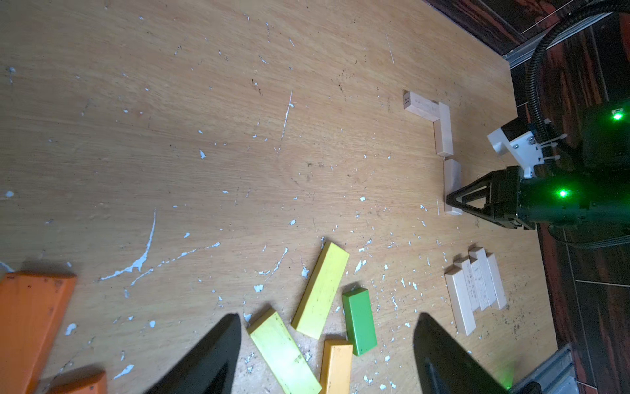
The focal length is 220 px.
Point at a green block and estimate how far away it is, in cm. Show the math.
Position in the image: (357, 305)
Edges: (346, 323), (373, 319)
Apparent span = √((373 - 346)² + (323 - 319)²) = 27 px
True span ≈ 3.3 cm
Depth = focal length × true span / apparent span = 220 × 3.3 / 27 = 26.9 cm
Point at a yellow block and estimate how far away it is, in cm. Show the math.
Position in the image: (313, 308)
Edges: (308, 284), (334, 295)
Apparent span = √((334 - 308)² + (295 - 284)²) = 28 px
True span ≈ 3.1 cm
Depth = focal length × true span / apparent span = 220 × 3.1 / 28 = 24.4 cm
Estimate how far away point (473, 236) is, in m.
0.41
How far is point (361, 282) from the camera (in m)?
0.28
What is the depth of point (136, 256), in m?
0.17
